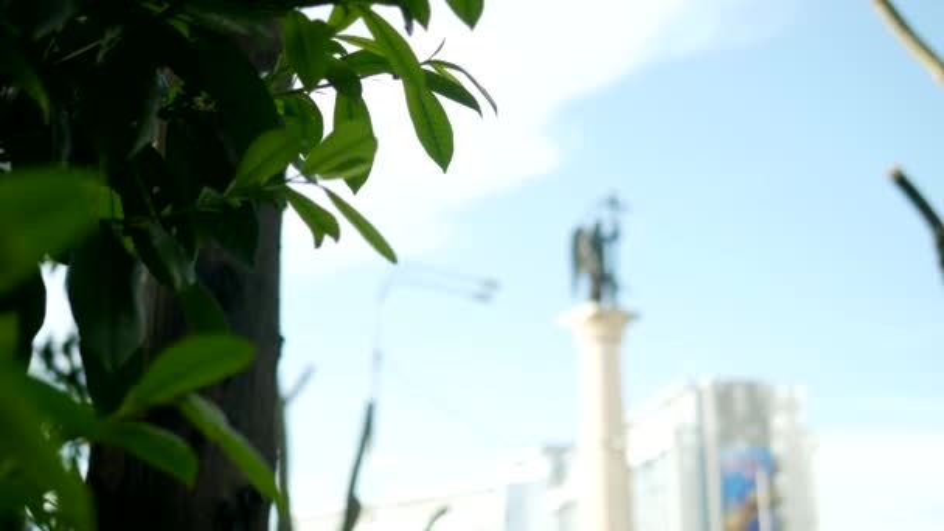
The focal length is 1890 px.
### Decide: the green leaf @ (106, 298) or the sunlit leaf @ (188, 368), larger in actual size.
green leaf

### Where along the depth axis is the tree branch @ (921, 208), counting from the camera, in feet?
7.1

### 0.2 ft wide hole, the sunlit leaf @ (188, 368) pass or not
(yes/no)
Yes.

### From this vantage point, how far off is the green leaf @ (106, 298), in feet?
4.1

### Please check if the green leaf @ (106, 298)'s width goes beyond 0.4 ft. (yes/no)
No.

